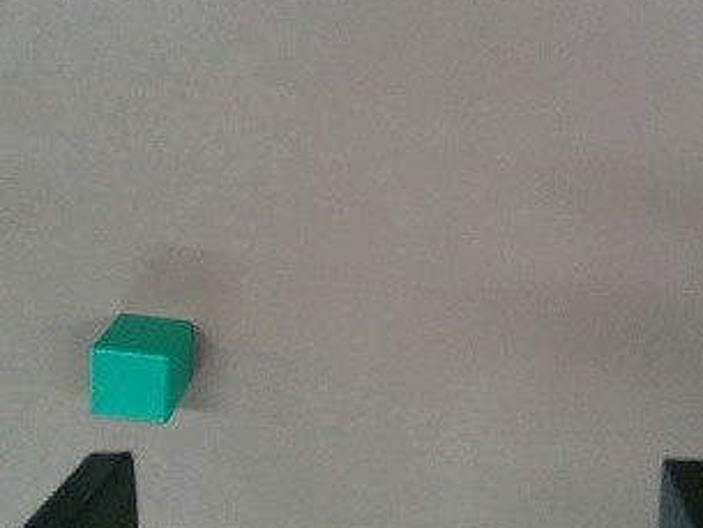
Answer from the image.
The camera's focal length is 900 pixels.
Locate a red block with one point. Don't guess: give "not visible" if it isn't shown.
not visible
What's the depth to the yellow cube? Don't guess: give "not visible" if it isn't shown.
not visible
